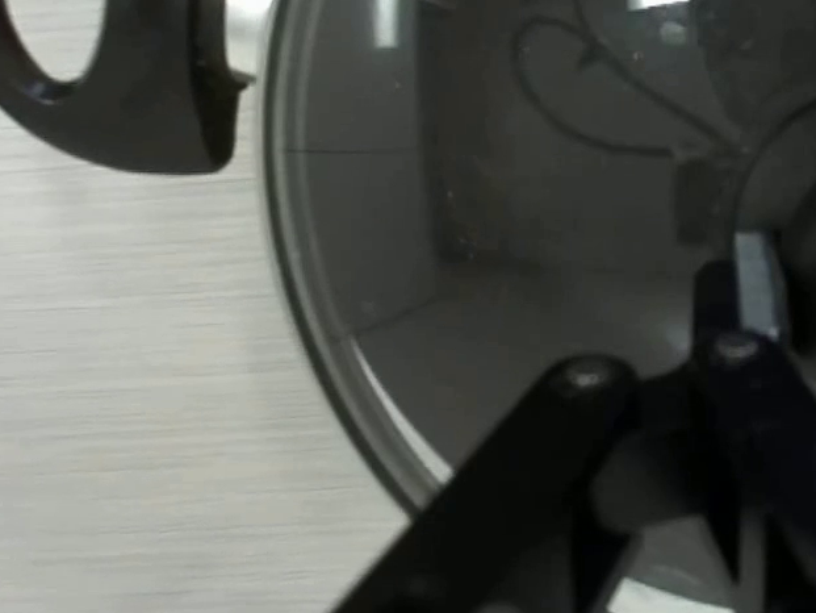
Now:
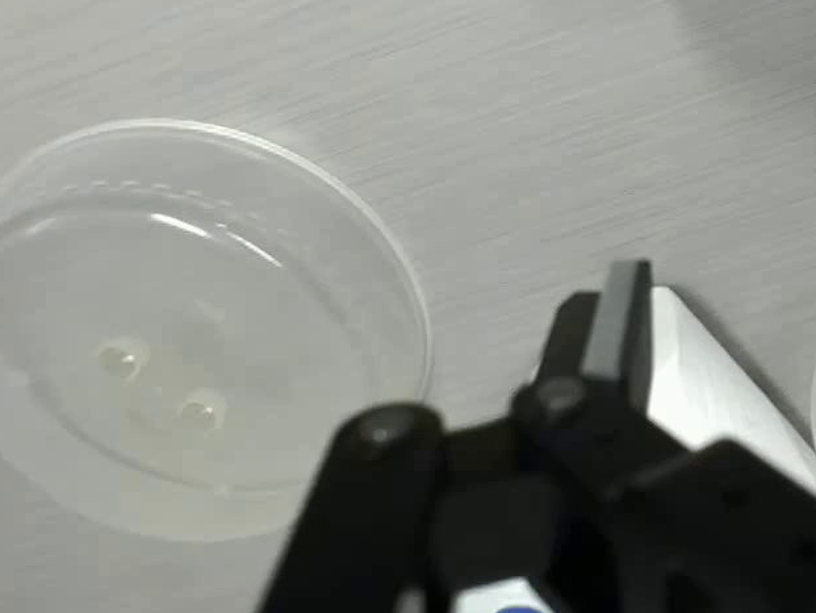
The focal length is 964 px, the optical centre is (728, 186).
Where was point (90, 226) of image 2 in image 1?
out of view
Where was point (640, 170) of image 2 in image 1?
[175, 501]
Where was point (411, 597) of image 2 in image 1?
on the gripper
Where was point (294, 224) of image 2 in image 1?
out of view
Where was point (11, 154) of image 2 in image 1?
out of view
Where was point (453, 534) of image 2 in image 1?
on the gripper
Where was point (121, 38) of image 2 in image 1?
out of view
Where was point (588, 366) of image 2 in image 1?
on the gripper
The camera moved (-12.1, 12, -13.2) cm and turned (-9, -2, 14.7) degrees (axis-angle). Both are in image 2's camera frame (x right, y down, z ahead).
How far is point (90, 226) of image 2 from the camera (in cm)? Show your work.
In image 1: out of view, so can't triangulate
Estimated depth ≈ 48.7 cm
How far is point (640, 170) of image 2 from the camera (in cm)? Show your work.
In image 1: (175, 501)
Lens distortion: small
With the camera's turn undone = (175, 501) rotated by (9, 2, -14.7) degrees = (316, 454)
Shift in x = 316 − 640 = -324 px
Pixels from centre = 316 − 728 = -412 px
Depth = (focal length × move right − pixels from centre × move ahead) / shift = (964 × (-12.1) − (-412) × (-13.2)) / (-324) = (-11664.4 − 5438.4) / (-324) = -17102.8 / (-324) = 52.8 cm
